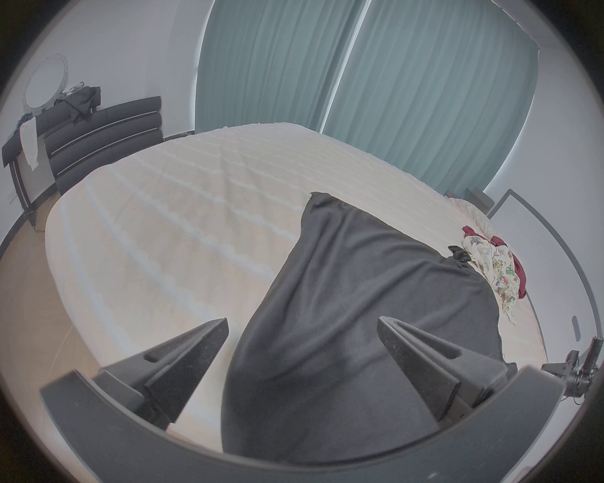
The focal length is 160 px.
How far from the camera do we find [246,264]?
0.197 m

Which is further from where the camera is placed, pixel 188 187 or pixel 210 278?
pixel 188 187

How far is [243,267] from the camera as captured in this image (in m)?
0.193

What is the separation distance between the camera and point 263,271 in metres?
0.198

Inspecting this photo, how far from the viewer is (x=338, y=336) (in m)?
0.156

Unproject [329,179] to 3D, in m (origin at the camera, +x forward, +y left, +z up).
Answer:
(0.460, -0.083, 0.183)

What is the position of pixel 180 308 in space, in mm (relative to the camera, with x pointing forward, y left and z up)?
(137, 123, -68)

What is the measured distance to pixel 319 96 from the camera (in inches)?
44.31

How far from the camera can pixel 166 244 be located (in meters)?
0.179

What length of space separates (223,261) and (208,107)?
2181 millimetres

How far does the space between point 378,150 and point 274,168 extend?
1.325 metres

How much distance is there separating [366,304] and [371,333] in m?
0.039

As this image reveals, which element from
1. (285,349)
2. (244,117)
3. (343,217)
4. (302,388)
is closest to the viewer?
(302,388)

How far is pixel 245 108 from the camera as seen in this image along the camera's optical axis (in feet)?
4.358

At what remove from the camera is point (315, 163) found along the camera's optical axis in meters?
0.527

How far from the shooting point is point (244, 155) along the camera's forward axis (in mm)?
432

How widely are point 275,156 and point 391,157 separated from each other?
1.312 metres

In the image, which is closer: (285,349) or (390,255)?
(285,349)

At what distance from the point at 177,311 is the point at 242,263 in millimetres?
92

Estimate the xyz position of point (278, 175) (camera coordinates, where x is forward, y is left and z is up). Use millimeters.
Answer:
(388, 57, 165)

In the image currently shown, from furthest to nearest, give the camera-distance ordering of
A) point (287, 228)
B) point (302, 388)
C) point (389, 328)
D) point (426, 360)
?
point (287, 228), point (302, 388), point (389, 328), point (426, 360)

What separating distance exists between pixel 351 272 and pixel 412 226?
0.329 m

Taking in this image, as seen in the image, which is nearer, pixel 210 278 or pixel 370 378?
pixel 370 378
